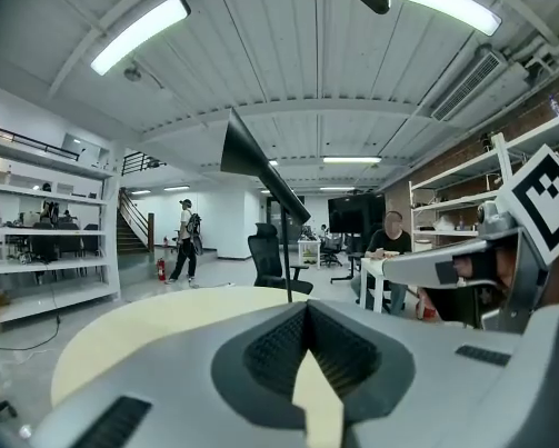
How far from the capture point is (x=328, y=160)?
339.8cm

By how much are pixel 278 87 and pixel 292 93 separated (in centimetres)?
23.6

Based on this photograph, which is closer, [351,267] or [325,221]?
[351,267]

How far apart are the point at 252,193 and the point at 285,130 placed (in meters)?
3.254

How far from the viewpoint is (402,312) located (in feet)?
5.742

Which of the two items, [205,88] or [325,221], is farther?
[325,221]

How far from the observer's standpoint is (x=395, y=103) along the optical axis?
1807 mm

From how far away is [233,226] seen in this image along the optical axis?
570.5 cm

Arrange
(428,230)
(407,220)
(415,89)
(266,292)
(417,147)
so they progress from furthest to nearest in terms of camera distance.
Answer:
(407,220) > (417,147) > (428,230) > (415,89) > (266,292)

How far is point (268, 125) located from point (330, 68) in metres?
1.555

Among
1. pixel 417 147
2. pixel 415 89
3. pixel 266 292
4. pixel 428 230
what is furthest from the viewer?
pixel 417 147

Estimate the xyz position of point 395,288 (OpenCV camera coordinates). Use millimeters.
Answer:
(1151, 677, 1411)

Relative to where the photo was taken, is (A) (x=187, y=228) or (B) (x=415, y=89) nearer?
(B) (x=415, y=89)

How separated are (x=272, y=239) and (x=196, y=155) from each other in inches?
134.47

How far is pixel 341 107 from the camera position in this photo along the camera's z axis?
1.976 m

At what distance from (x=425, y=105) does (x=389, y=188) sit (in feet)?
12.803

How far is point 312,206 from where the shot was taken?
529.4 cm

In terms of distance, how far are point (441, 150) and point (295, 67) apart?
3.292 metres

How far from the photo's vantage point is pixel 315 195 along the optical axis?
5.288 m

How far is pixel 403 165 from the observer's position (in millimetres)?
3685

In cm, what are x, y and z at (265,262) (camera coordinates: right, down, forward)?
(-17.2, 45.1, 195.0)

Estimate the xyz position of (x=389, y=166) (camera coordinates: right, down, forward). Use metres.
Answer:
(2.948, -1.585, 3.819)

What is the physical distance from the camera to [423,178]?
314.2 cm
